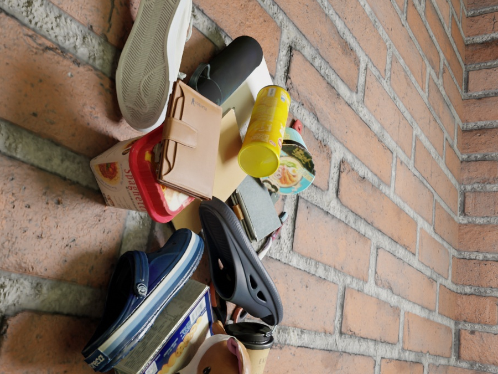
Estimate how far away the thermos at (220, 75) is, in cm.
86.5
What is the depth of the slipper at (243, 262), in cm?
86.0
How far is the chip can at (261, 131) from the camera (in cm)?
93.2
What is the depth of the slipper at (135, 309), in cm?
70.6
